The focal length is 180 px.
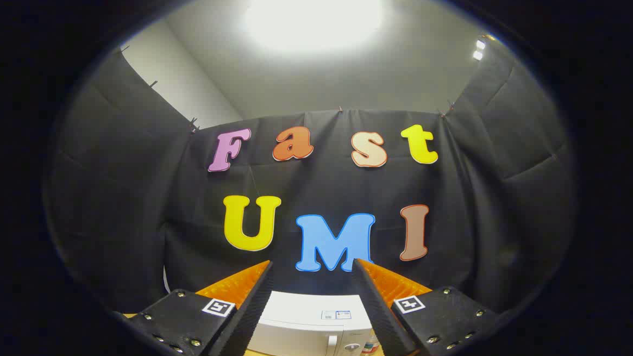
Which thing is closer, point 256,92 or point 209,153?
point 209,153

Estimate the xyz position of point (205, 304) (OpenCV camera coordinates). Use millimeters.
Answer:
(-58, 74, 55)

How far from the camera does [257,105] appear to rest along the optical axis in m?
2.16

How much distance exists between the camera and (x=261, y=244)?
27.59 inches

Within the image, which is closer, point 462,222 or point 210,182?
point 462,222

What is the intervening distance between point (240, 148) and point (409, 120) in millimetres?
1000

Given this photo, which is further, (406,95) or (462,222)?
(406,95)

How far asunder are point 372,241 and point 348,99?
6.702ft

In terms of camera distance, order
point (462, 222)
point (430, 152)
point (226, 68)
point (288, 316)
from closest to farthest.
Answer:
1. point (288, 316)
2. point (462, 222)
3. point (430, 152)
4. point (226, 68)

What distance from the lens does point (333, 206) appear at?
73.7cm

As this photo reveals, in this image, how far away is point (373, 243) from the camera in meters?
0.65

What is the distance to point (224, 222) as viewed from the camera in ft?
2.48

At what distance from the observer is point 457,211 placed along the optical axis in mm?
641

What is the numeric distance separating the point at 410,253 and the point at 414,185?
0.35 meters

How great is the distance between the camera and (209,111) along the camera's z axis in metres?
1.64

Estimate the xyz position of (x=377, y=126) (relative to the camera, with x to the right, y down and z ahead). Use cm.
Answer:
(33.6, -33.3, 91.2)

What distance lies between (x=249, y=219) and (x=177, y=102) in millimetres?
1497

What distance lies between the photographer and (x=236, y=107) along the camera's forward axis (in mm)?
2144

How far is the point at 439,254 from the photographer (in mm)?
585

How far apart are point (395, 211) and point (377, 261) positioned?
25.5cm

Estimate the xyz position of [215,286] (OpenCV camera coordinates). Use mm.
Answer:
(-68, 82, 83)

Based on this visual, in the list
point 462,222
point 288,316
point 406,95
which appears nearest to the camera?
point 288,316

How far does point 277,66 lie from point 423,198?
198.8cm
